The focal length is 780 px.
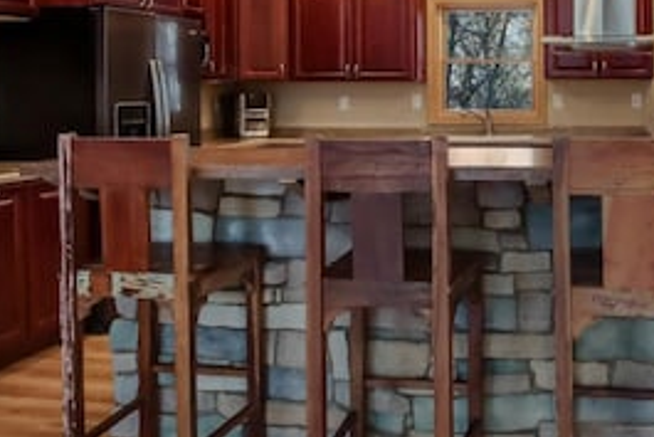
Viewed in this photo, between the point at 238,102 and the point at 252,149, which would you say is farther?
the point at 238,102

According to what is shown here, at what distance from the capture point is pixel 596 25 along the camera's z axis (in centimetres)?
365

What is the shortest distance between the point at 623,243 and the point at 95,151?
1.47m

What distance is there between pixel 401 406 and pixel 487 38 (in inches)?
158

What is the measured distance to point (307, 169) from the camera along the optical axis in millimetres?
2146

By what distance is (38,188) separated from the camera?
3869 millimetres

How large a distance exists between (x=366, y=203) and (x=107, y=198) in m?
0.76

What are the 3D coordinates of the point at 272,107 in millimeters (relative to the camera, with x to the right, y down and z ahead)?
(-428, -943, 6700)

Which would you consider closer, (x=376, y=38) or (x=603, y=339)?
(x=603, y=339)

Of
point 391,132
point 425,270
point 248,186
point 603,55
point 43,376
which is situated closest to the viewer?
point 425,270

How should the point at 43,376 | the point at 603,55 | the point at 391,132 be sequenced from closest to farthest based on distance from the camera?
the point at 43,376 → the point at 603,55 → the point at 391,132

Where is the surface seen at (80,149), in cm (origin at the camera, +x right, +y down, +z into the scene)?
(-67, -21, 238)

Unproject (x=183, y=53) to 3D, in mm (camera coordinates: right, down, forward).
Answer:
(-826, -998, 4832)

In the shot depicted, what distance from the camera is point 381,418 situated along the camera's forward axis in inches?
108

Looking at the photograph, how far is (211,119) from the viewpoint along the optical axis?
643cm

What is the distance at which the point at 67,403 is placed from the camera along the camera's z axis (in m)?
2.55

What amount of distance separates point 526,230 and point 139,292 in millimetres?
1150

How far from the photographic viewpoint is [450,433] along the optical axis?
213 centimetres

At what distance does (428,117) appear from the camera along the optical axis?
6227 mm

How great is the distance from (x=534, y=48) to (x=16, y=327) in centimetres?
390

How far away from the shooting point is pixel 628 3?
11.9 ft

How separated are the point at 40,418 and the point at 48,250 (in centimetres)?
90

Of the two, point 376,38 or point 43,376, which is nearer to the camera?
point 43,376
